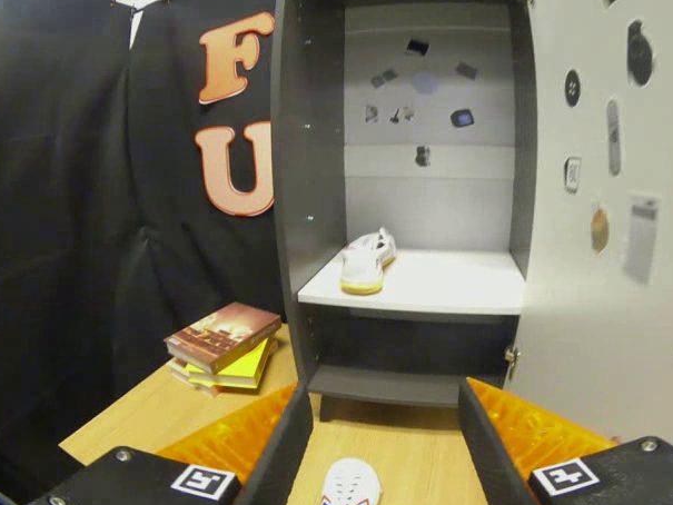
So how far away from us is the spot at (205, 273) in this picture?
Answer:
roughly 96.0 cm
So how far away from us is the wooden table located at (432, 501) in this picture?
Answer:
roughly 39.3 cm
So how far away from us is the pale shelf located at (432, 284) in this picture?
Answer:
roughly 49.7 cm
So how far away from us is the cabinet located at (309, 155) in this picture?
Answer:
roughly 50.7 cm
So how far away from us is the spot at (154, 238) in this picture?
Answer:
roughly 95.2 cm
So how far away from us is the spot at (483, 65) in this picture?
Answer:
roughly 54.0 cm
